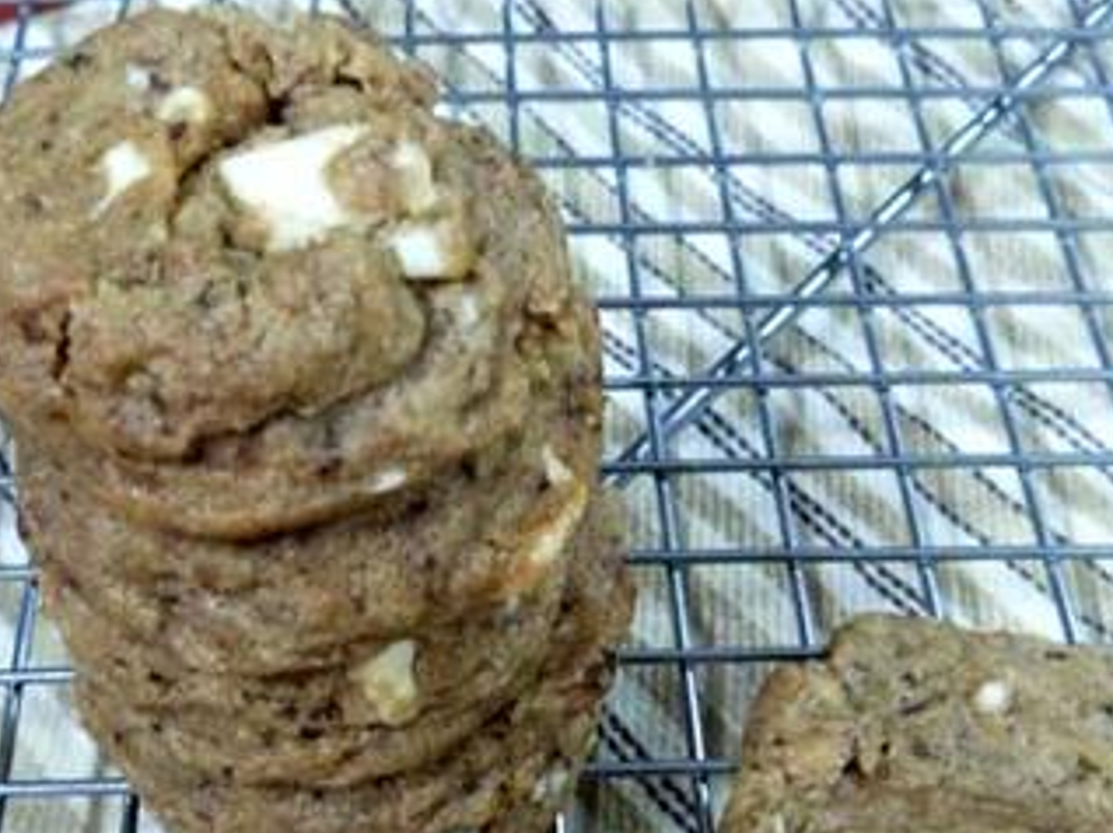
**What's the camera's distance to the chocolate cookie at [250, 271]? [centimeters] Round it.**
30 centimeters

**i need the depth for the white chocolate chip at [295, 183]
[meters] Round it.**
0.31 meters

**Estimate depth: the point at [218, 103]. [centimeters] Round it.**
32 centimeters

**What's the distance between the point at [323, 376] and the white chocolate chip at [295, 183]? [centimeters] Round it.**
2 centimeters

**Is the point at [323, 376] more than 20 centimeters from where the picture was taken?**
Yes

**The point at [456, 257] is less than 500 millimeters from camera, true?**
Yes

